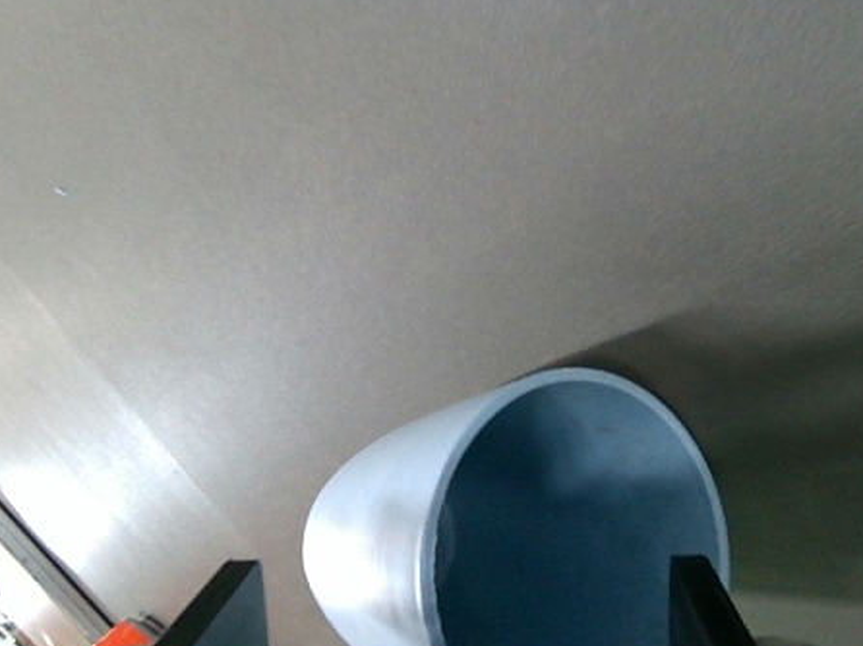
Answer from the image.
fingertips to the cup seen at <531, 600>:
4.0 cm
